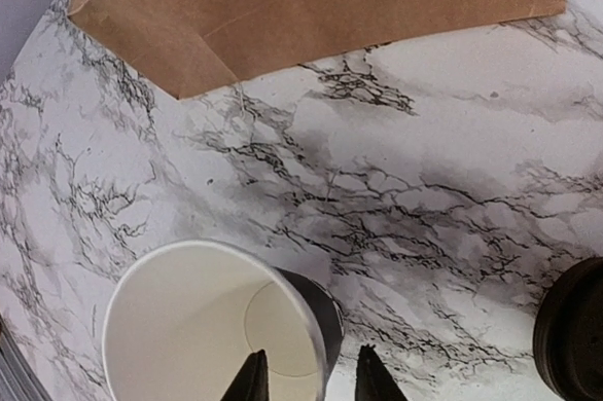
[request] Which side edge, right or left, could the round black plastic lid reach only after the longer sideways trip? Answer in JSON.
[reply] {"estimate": "left"}
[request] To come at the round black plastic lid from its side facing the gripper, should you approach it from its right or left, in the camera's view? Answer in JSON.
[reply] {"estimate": "left"}
